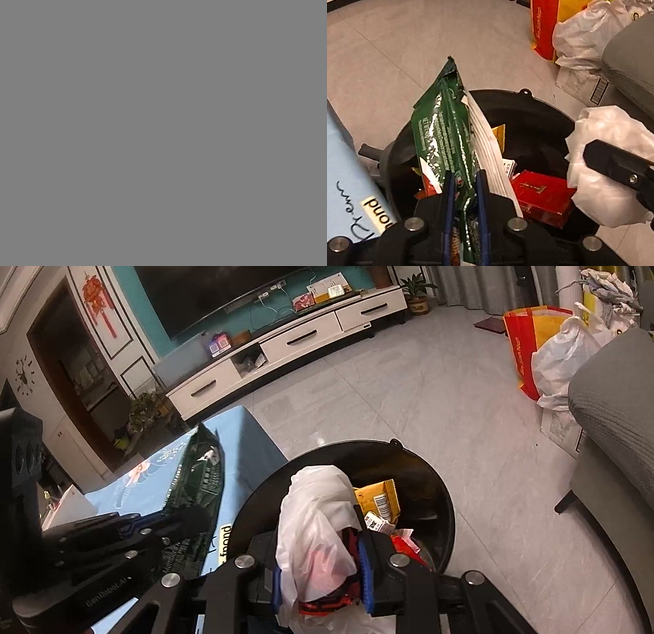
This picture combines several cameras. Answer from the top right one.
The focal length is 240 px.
1. Length of the straight line joining the green snack wrapper at (446,140) and the spot at pixel (524,197)? Measure in cm.
17.1 centimeters or so.
2. Length of the straight line joining the spot at pixel (444,116) and the red box at (543,197)? Measure in cm.
17.5 centimeters or so.
3. Length of the straight line joining the grey tiled floor at (414,29) and the black bin at (537,108)? Measure in cm.
115.0 centimeters or so.
4. Length of the straight line joining the spot at pixel (345,218) and the spot at pixel (524,190)? Measure in cm.
19.6 centimeters or so.
5. Length of the straight line joining the spot at pixel (487,250) and the spot at pixel (491,203)? Measure in cm.
2.3 centimeters or so.
6. Would you say the grey tiled floor at (414,29) or the red box at (543,197) is farther from the camera?
It would be the grey tiled floor.
7. Taking 16 centimeters as the threshold, is the green snack wrapper at (446,140) beyond it from the camera?
No.
8. How do the black bin at (537,108) and the spot at pixel (444,116) compare, which is closer to the camera?
It's the spot at pixel (444,116).
